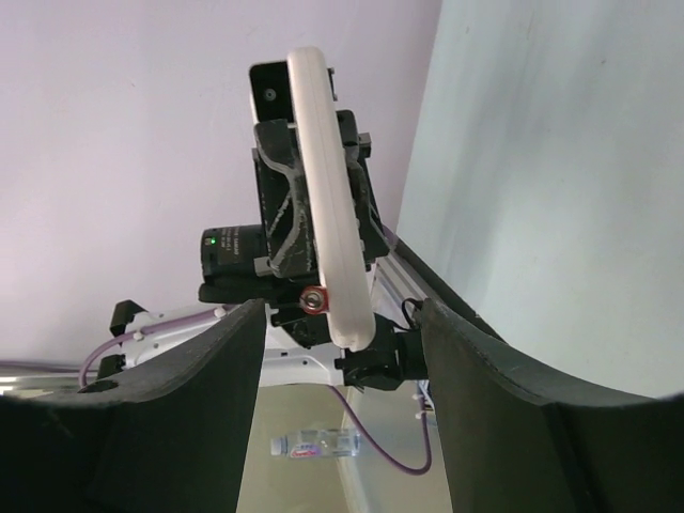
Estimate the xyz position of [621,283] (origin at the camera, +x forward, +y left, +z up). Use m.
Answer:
(0.315, -0.209, -0.019)

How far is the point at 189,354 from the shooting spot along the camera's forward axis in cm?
9.4

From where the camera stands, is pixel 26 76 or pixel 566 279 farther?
pixel 26 76

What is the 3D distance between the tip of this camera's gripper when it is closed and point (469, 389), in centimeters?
6.6

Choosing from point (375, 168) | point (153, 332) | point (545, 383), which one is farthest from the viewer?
point (375, 168)

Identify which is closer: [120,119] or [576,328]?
[576,328]

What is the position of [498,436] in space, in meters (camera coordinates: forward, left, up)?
(0.074, -0.027, -0.032)

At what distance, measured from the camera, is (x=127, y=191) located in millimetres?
680

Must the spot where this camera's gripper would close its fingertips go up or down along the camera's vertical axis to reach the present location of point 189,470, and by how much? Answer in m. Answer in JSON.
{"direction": "down", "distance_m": 0.023}

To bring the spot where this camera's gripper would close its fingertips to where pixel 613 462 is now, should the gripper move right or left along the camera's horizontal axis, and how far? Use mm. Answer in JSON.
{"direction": "right", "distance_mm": 32}

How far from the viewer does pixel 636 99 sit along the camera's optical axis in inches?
12.20

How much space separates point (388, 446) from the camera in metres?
0.728

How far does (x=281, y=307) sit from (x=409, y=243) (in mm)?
389

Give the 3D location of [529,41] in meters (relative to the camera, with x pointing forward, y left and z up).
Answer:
(0.431, -0.191, 0.227)

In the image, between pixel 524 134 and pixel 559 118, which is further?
pixel 524 134

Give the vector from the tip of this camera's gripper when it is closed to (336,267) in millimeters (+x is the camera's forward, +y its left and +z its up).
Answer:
(8, 3, 14)

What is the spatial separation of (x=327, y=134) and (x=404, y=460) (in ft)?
2.038

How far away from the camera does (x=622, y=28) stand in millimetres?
325

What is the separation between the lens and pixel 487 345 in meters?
0.098

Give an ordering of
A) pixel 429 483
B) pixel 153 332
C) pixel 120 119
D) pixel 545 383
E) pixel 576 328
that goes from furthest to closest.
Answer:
pixel 120 119
pixel 429 483
pixel 153 332
pixel 576 328
pixel 545 383

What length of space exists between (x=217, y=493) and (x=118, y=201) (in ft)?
2.297

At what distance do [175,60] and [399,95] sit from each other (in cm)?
36.0

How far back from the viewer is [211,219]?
728 mm

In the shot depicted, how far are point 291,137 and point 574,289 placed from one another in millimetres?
271

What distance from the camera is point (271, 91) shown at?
287 mm

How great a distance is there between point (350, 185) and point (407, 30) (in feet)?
2.024

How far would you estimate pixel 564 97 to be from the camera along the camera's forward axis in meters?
0.381
